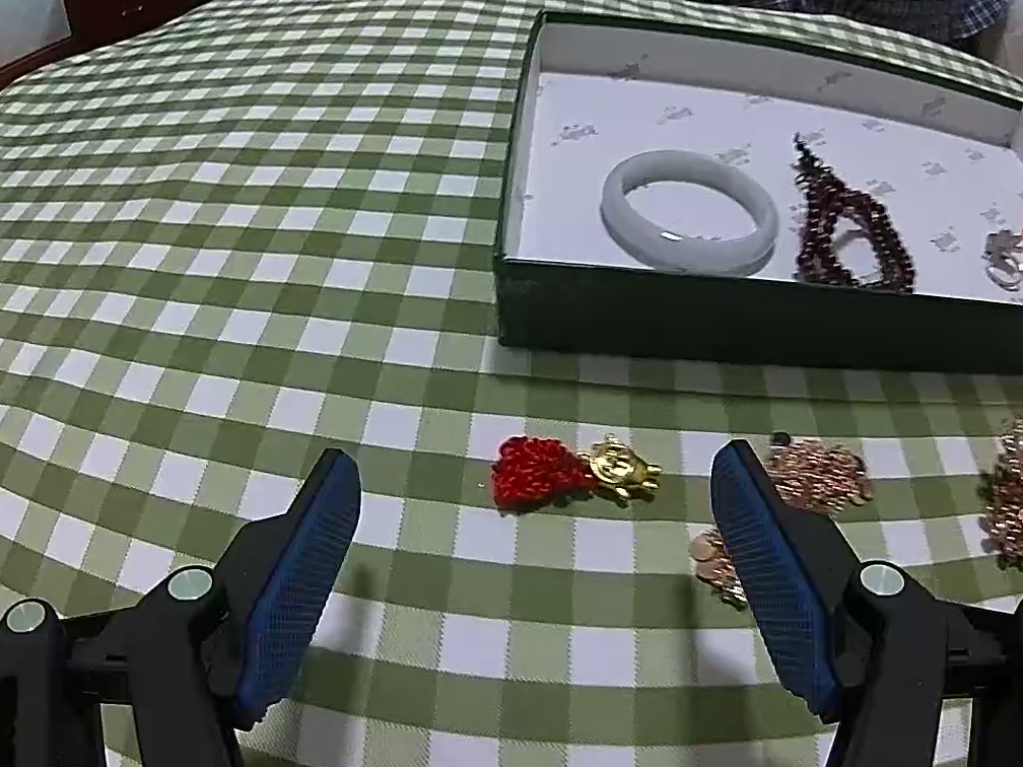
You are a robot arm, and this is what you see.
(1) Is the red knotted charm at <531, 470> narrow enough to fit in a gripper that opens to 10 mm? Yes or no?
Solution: no
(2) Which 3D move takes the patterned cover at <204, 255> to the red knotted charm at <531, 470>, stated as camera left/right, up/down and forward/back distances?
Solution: right 125 mm, then down 59 mm, then back 62 mm
